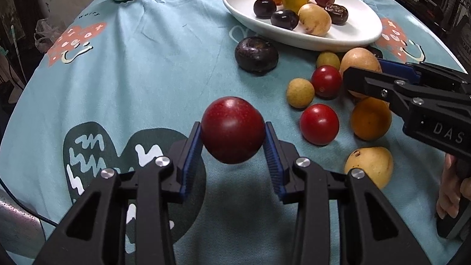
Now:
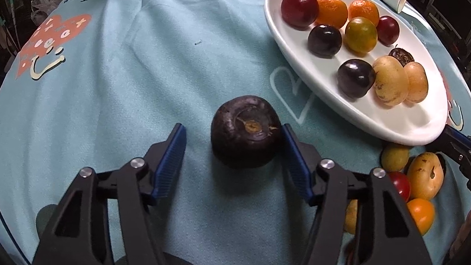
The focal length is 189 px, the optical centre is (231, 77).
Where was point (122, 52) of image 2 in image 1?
[136, 35]
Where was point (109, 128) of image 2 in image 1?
[132, 69]
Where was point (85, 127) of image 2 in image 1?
[115, 73]
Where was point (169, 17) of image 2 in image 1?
[165, 14]
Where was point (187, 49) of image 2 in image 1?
[178, 27]
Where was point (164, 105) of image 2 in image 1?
[165, 52]
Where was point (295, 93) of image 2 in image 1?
[245, 37]
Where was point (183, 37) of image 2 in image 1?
[175, 22]
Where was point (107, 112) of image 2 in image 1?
[130, 62]
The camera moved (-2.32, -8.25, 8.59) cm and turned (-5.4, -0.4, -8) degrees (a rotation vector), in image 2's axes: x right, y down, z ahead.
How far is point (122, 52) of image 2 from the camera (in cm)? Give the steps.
Same point in image 1: (136, 35)
Lens distortion: too large to triangulate
Estimated depth ≈ 16.1 cm
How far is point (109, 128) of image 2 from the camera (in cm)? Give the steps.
Same point in image 1: (132, 69)
Lens distortion: too large to triangulate
Estimated depth ≈ 11.4 cm
